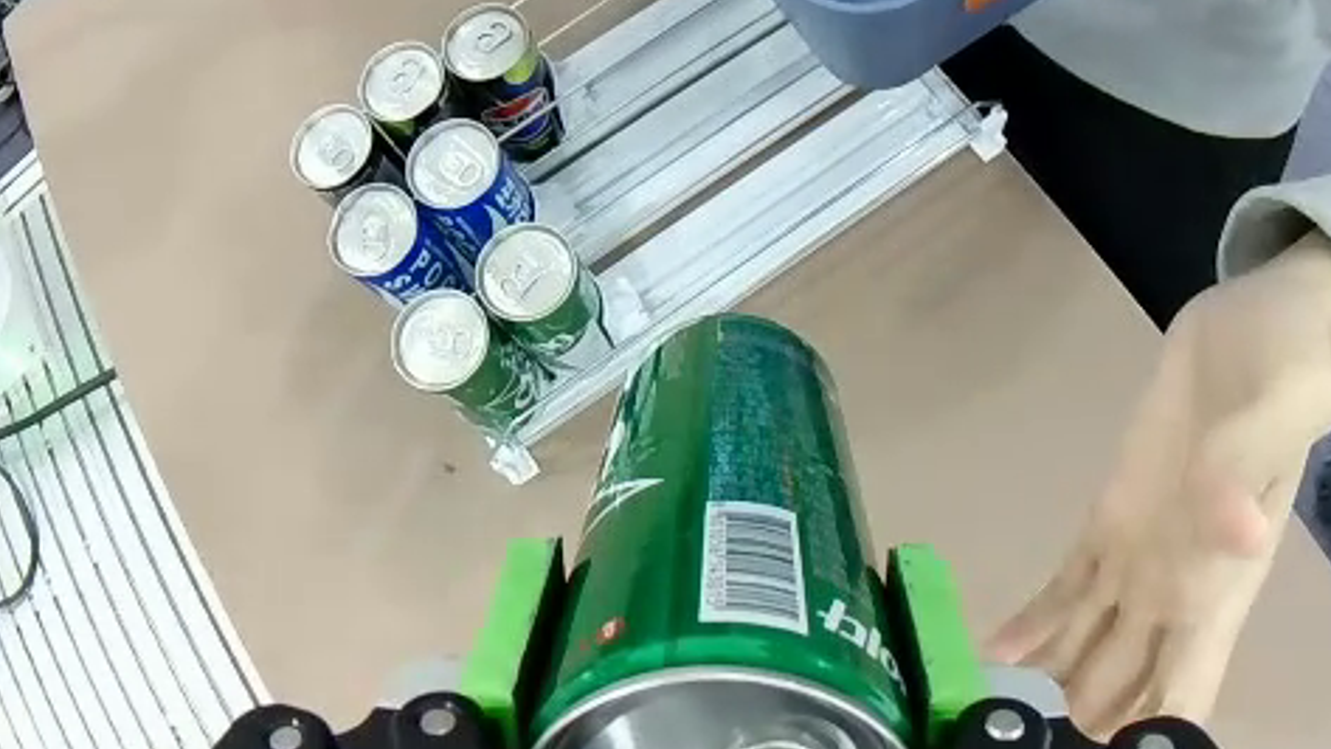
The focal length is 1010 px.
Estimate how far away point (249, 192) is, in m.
0.684
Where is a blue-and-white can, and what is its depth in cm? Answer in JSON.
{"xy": [468, 190], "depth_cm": 50.9}
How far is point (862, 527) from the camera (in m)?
0.143
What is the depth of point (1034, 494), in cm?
57.5
